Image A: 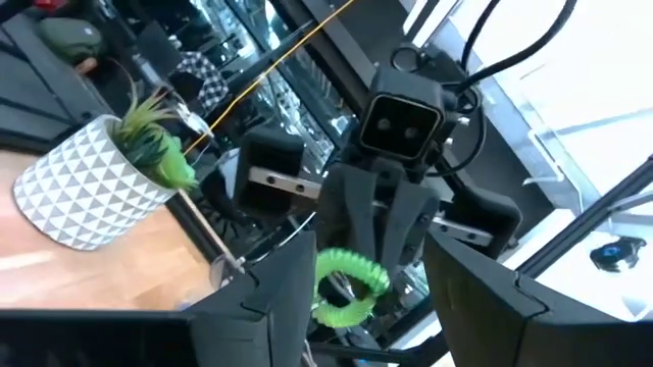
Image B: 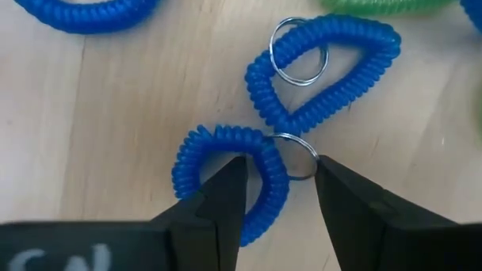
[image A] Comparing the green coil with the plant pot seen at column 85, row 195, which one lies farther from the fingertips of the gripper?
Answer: plant pot
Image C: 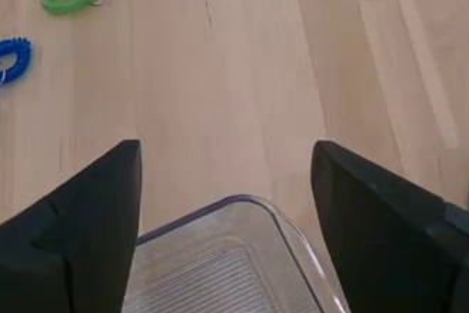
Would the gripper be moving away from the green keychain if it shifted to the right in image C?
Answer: Yep
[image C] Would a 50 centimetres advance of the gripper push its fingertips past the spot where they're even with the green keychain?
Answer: Yep
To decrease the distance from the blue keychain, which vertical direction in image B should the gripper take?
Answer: up
